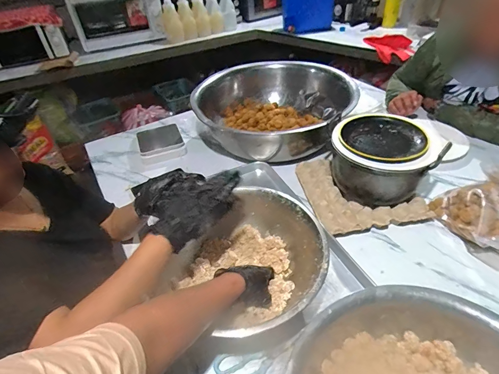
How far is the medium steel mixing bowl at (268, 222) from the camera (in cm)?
65.8
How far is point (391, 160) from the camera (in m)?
0.755
